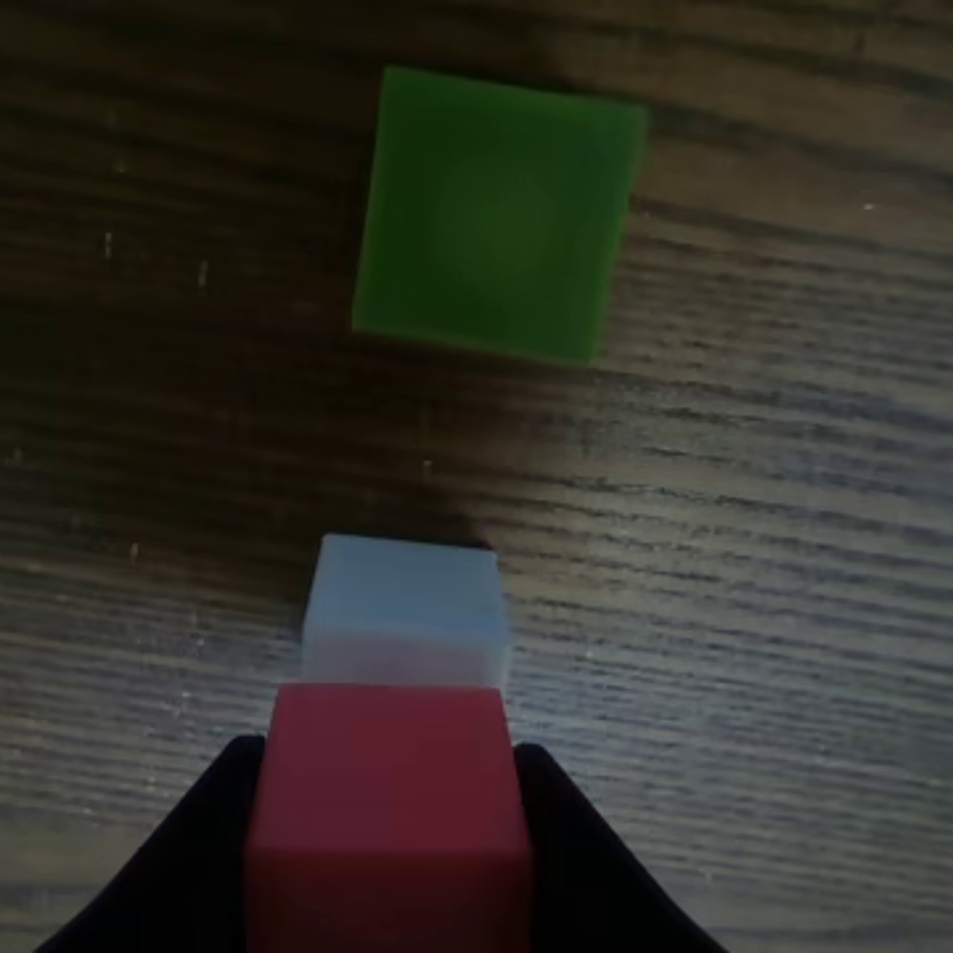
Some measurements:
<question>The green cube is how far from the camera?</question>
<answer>8.3 cm</answer>
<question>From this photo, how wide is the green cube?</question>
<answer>2.5 cm</answer>
